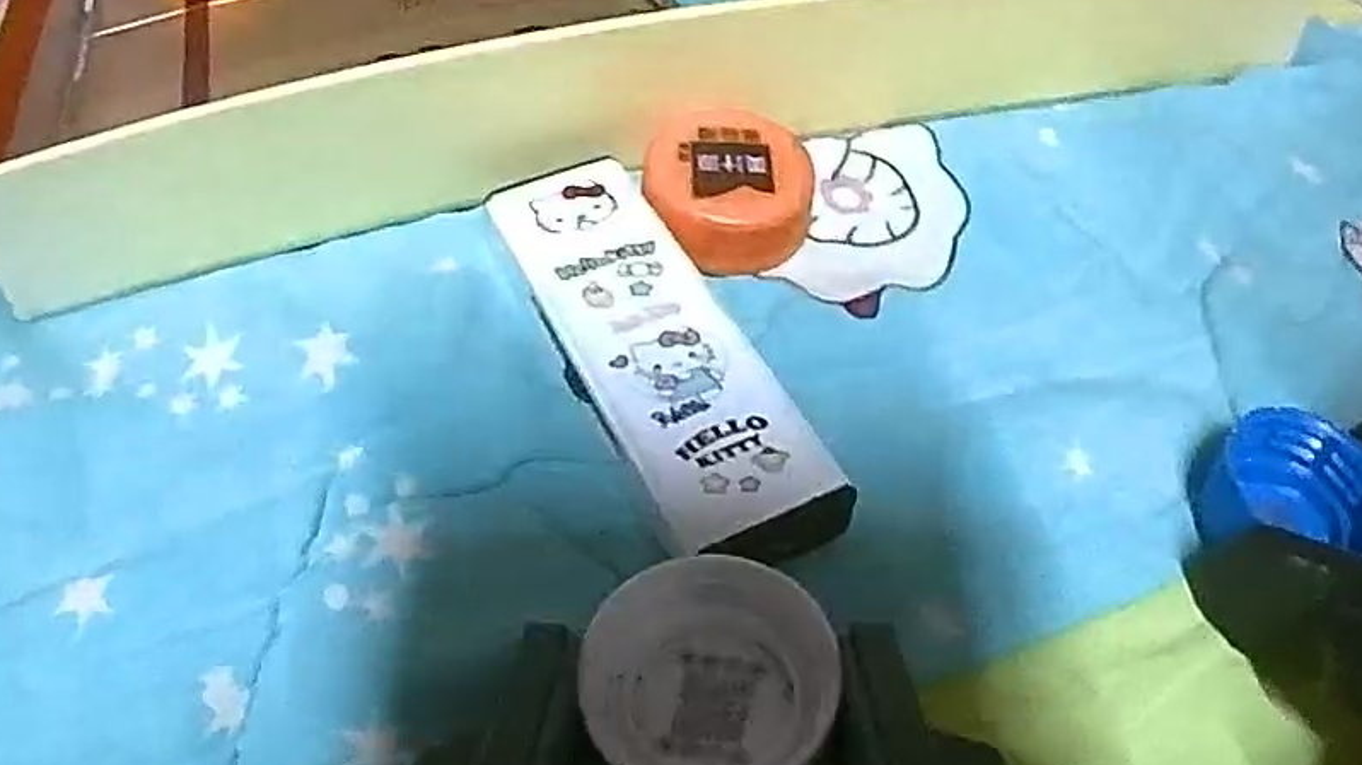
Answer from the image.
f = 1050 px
If the robot was trying to centre the shallow orange-rimmed box at <217, 181>, did its aim overshoot to the right? -> yes
If a crop mistakenly cut the part of the shallow orange-rimmed box at <217, 181> out of the photo, which half was removed, left or right? -> left
Suppose a sound pulse were emitted from the camera. Which would it hit later, the orange cap at <729, 181> or the white cap at <710, 666>? -> the orange cap
A rangefinder aimed at the orange cap at <729, 181> accidentally measured the white cap at <710, 666> instead. Is the resulting reading for the orange cap at <729, 181> too high or too low? -> too low
